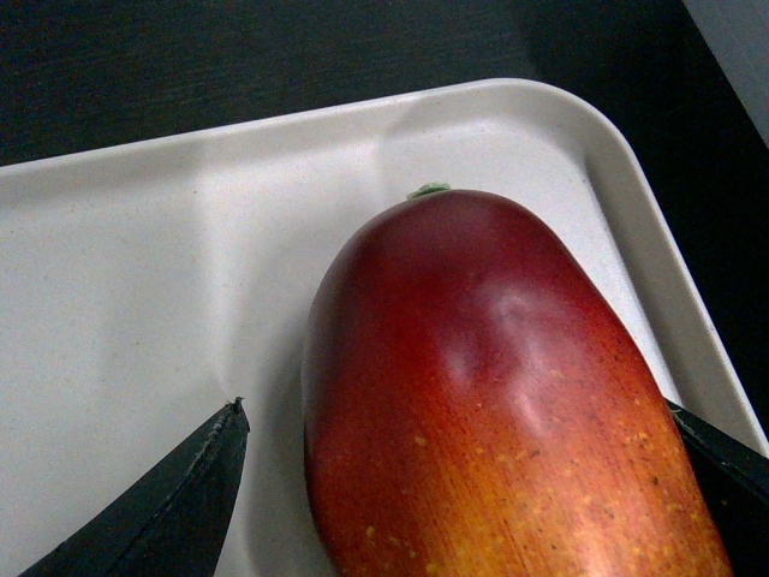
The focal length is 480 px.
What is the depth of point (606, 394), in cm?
6.9
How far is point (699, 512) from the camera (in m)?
0.07
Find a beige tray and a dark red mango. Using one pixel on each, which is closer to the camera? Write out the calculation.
Beige tray: pixel (156, 277), depth ≈ 12.5 cm
Dark red mango: pixel (504, 398), depth ≈ 6.7 cm
Comparison: 6.7 < 12.5
Closer: dark red mango
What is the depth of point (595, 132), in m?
0.13
